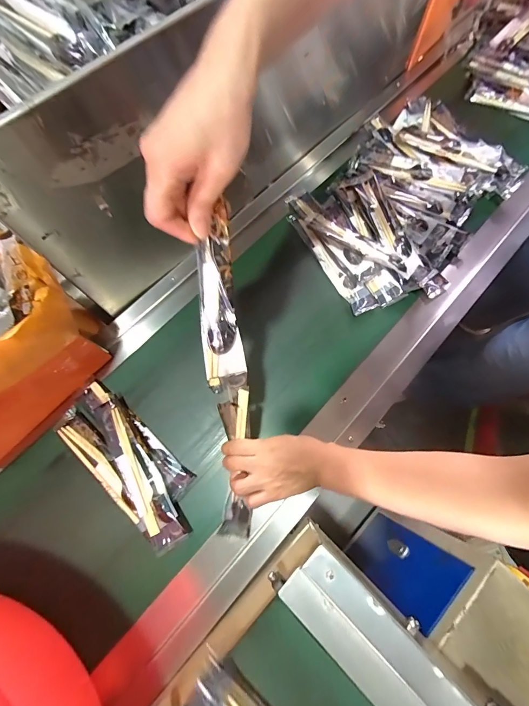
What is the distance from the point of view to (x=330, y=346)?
0.566m

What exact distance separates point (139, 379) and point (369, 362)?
390mm

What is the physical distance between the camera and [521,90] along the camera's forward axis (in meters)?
0.694

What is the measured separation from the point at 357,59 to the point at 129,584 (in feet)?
3.451

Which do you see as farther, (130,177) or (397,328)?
(397,328)

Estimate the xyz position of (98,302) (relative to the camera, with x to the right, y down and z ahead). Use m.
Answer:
(-0.274, -0.085, 0.543)

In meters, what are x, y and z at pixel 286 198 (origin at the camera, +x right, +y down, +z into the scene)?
(0.047, -0.315, 0.653)

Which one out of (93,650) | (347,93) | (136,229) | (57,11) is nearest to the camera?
(57,11)

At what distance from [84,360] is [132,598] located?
34.6 centimetres

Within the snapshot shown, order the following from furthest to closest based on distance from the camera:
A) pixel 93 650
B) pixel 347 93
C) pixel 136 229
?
1. pixel 347 93
2. pixel 136 229
3. pixel 93 650

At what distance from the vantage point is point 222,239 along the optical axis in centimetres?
28.7

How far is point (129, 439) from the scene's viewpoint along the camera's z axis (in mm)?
499

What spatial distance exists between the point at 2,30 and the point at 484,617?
94.3 centimetres

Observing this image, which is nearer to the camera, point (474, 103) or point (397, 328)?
point (397, 328)

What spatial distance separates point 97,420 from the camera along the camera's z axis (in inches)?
20.56

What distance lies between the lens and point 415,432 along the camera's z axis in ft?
3.414

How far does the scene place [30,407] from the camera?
49.0 centimetres

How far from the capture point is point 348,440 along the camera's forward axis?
498 mm

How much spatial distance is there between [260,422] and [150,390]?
190 mm

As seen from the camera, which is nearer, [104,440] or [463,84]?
[104,440]

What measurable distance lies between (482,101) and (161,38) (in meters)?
0.781

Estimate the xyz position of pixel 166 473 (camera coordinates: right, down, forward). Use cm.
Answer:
(-14.4, 17.7, 48.9)

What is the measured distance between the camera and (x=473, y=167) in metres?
0.616
